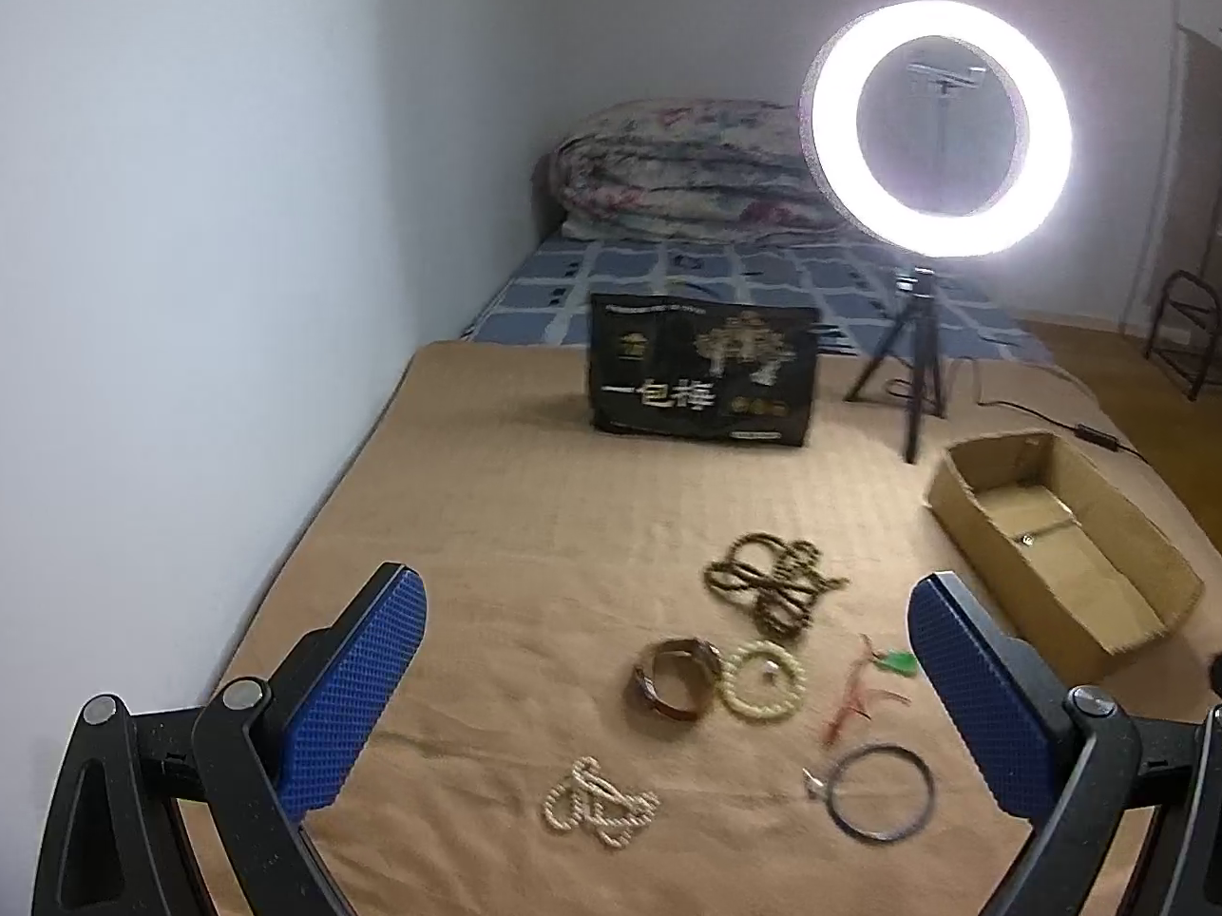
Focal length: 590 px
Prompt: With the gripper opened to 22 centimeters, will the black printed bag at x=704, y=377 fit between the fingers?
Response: yep

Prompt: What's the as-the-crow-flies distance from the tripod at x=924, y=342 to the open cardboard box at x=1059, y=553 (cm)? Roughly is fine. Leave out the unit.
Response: 27

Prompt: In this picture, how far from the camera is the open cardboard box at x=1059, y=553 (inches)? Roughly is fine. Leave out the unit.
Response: 18

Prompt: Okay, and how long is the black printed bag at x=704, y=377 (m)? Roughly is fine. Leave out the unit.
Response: 0.24

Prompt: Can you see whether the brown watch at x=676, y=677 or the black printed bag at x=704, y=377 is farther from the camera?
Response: black printed bag

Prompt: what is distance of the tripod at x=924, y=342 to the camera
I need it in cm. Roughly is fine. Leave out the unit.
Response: 59

